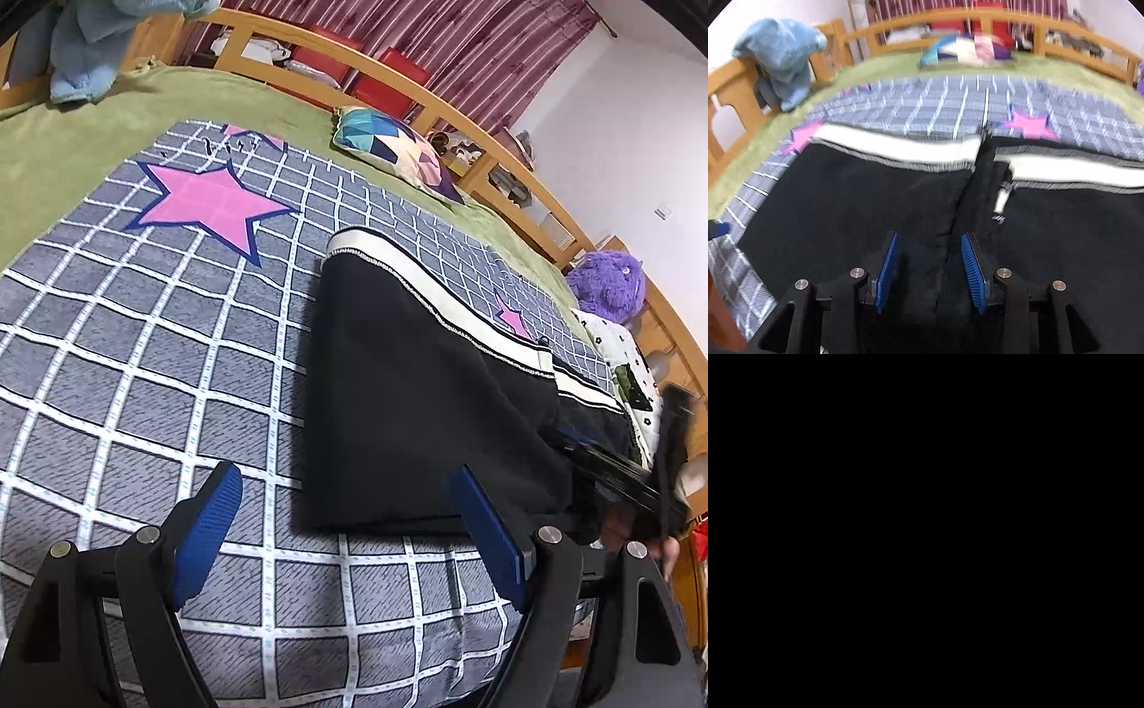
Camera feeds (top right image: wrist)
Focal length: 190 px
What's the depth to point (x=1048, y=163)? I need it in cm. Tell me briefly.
Seen from the camera, point (x=1048, y=163) lies at a depth of 17.4 centimeters.

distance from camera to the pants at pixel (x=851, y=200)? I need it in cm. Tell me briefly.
The estimated depth of the pants at pixel (x=851, y=200) from the camera is 18.9 centimeters.

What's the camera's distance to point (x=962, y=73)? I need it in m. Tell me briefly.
The estimated depth of point (x=962, y=73) from the camera is 0.520 meters.

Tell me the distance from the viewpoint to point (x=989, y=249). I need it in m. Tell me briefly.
The estimated depth of point (x=989, y=249) from the camera is 0.136 meters.

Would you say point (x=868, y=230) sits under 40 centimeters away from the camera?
yes

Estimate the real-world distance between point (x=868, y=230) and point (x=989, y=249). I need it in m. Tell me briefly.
Point (x=868, y=230) and point (x=989, y=249) are 0.106 meters apart.

